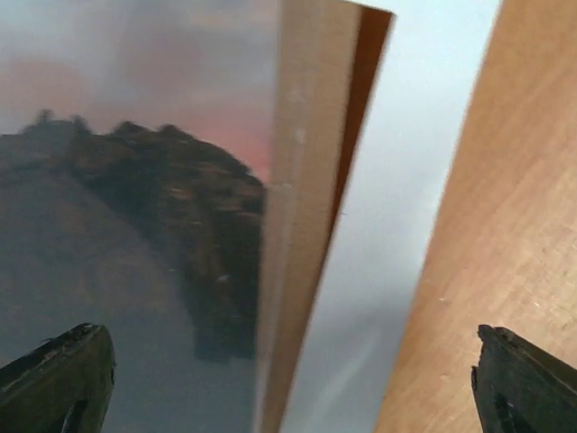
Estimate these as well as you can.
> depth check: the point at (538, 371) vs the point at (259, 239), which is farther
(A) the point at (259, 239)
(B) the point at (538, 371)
A
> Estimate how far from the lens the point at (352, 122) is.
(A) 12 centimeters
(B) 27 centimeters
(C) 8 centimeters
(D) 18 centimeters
A
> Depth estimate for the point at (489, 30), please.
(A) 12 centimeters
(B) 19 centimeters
A
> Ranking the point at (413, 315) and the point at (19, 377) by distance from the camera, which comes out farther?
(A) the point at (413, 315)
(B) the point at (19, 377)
A
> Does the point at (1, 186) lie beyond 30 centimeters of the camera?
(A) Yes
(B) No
B
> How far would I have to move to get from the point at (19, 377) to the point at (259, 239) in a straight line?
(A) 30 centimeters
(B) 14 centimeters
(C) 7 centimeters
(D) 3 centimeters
C
